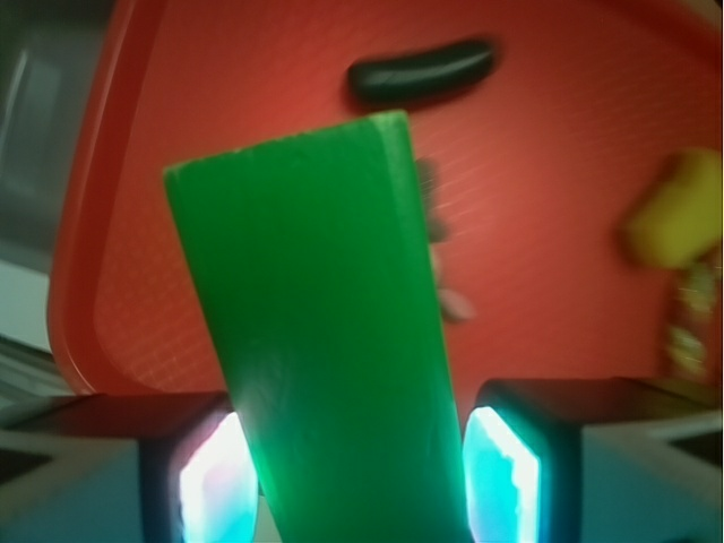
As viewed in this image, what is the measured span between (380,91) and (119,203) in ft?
0.480

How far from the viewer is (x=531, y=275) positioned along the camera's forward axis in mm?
199

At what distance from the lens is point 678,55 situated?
18.6 cm

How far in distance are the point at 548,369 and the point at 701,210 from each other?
11.2cm

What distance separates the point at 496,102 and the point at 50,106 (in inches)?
9.53

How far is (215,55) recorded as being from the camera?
184mm

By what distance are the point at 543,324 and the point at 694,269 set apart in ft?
0.299

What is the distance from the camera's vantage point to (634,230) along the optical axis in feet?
0.600

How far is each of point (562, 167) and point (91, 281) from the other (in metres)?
0.260

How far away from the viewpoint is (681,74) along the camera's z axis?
7.37 inches

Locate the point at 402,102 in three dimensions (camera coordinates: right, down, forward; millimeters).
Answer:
(30, -89, 187)

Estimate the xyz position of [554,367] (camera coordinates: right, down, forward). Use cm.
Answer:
(11.8, 5.1, 20.4)

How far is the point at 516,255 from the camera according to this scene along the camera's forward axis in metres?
0.198

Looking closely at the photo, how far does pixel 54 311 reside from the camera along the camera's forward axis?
0.187 m

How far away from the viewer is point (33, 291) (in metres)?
0.201

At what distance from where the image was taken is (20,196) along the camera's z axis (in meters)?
0.196

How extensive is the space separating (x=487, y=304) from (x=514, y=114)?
101mm

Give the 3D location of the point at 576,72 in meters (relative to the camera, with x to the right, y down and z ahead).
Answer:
(0.124, -0.109, 0.187)
